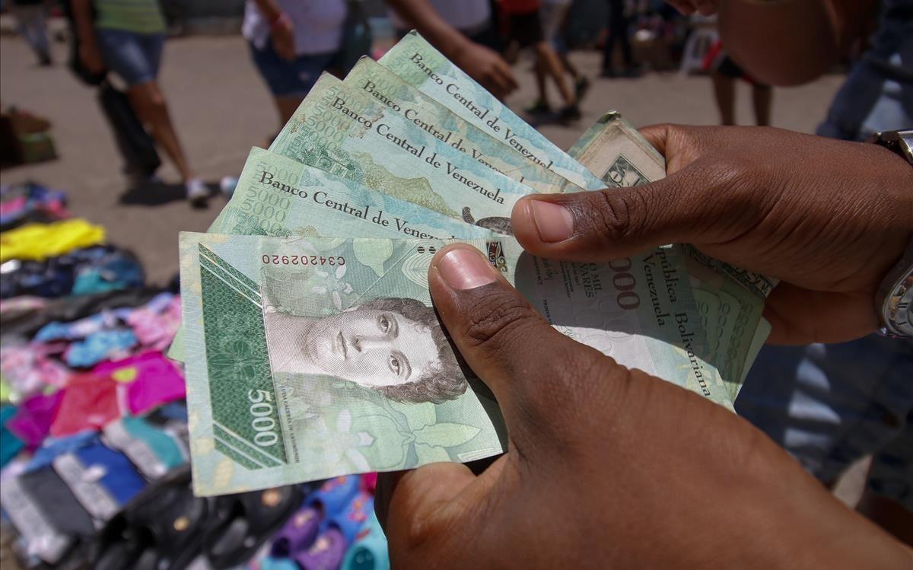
Checking: how far is the green banknote at (x=386, y=351) from my camera right now, in m? -> 0.22
Work out whether pixel (x=873, y=88) or pixel (x=256, y=355) is the more distant one. -> pixel (x=873, y=88)
Let me know the depth of the fanned stack of banknotes at (x=362, y=301). Measure in m. -> 0.23
